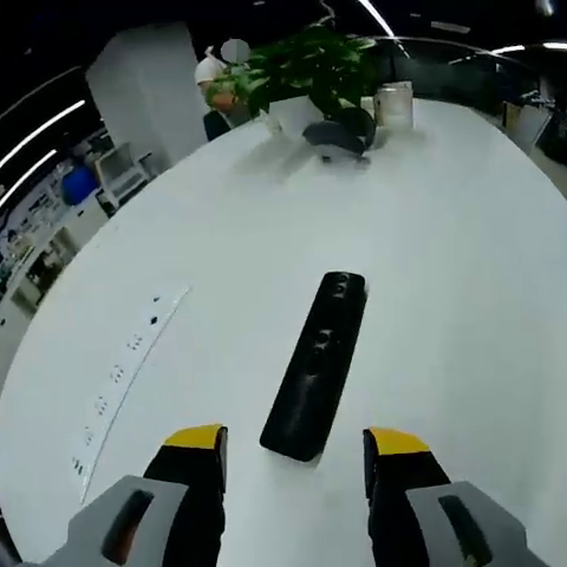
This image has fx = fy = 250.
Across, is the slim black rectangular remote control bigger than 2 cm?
yes
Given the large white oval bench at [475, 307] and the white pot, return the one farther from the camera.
The more distant is the white pot.
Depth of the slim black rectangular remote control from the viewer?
Estimated at 17.2 cm.
